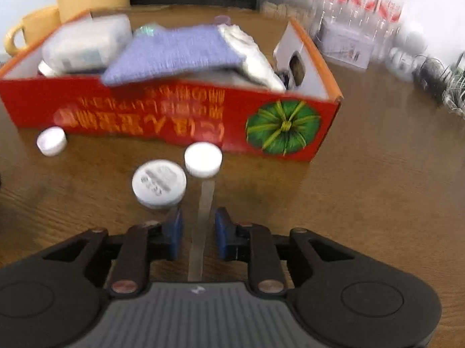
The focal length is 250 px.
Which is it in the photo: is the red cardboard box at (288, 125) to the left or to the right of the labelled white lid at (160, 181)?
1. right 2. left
1. right
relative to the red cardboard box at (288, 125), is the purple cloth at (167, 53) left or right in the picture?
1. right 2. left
2. left
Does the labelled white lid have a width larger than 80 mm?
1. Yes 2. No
2. No
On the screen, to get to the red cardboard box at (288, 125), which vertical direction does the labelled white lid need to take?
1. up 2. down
1. up
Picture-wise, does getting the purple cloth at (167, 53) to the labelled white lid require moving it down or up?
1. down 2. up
1. down
